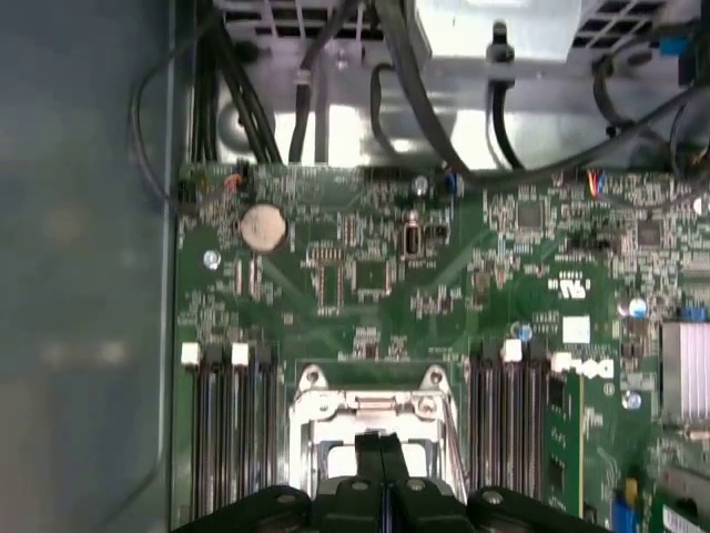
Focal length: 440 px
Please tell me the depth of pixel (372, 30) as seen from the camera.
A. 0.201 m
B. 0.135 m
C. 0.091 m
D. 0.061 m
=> A
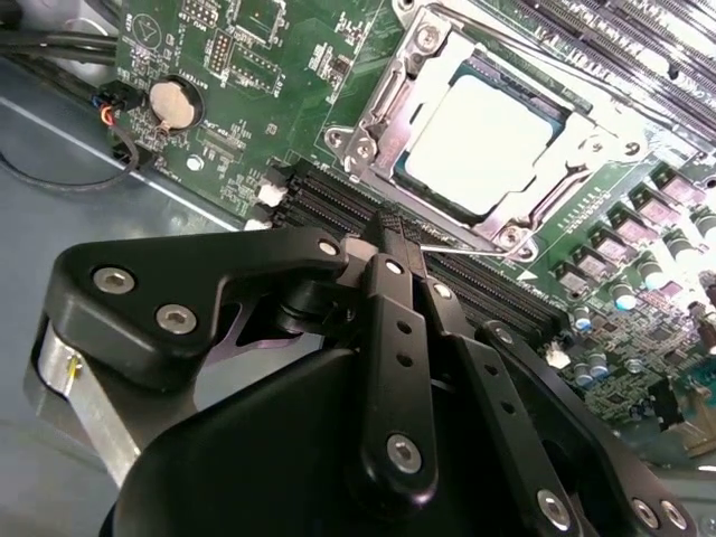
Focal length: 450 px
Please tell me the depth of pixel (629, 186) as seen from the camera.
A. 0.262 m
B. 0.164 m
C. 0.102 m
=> B
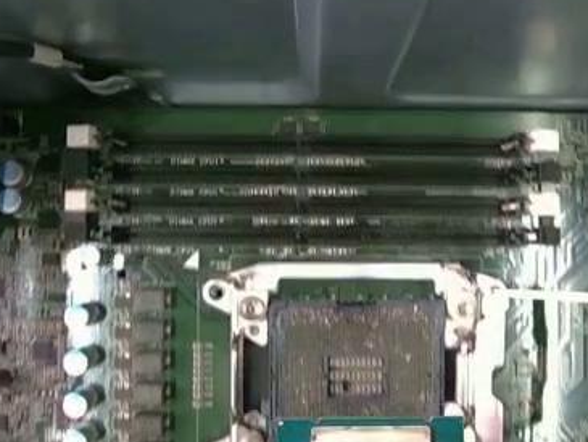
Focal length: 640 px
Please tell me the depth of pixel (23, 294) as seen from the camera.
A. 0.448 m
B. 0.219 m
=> B
